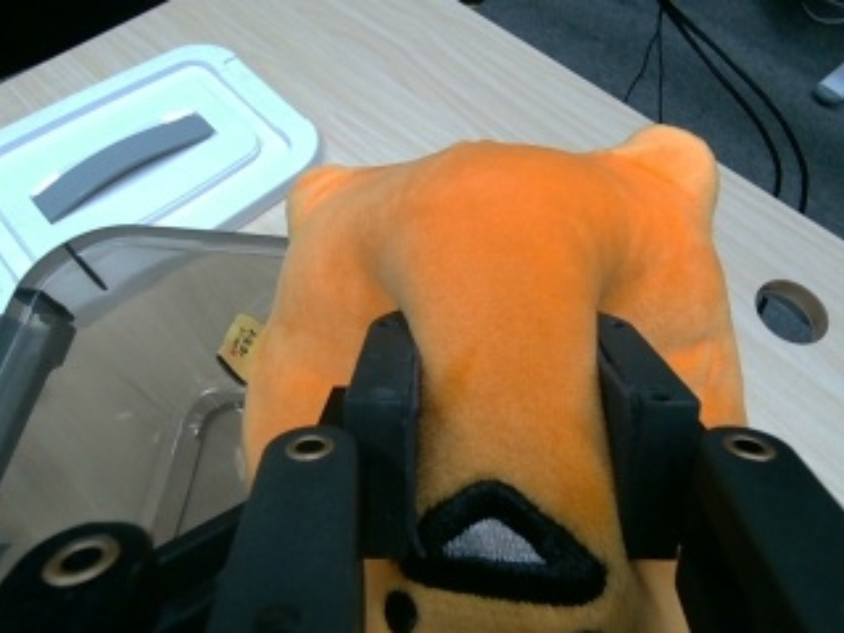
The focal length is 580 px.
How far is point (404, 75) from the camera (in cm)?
47.1
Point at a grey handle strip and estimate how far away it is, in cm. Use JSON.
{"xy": [133, 151], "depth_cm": 39.5}
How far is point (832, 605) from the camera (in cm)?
4.8
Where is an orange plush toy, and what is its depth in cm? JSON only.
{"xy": [497, 238], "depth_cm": 8.7}
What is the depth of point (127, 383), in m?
0.335
